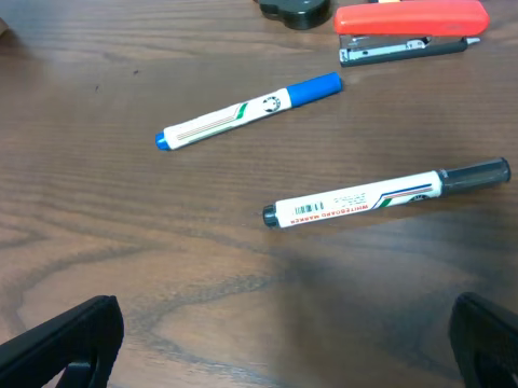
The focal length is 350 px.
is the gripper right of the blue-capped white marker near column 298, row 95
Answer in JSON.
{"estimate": false}
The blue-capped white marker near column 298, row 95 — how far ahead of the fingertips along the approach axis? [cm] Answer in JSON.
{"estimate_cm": 18.2}
